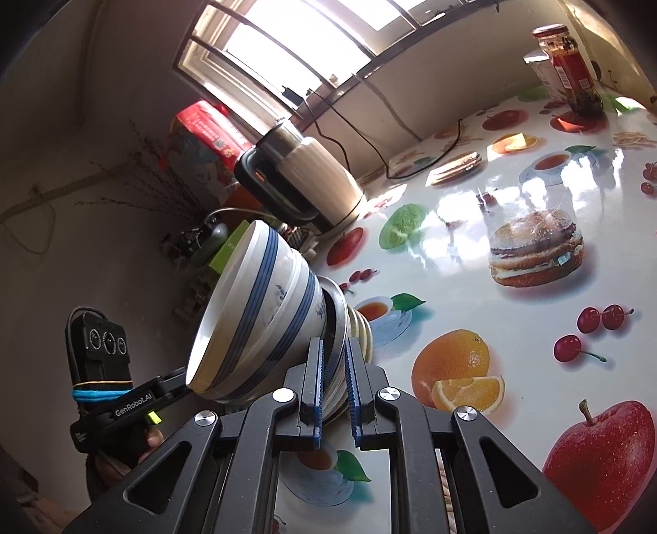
Q: The spot at 335,95 is further than the spot at 283,482 by how much (centimetres)? Leave out the unit.
A: 32
Q: What distance separates the spot at 127,303 from the camera (centimetres)? Leave out the unit.
A: 84
Q: From where this photo was taken, how far away is the spot at 143,311 (centimetres)? Leave out the unit.
A: 89
Q: Depth to the spot at 427,266, please. In centimetres, please. Leave out the unit.
A: 25
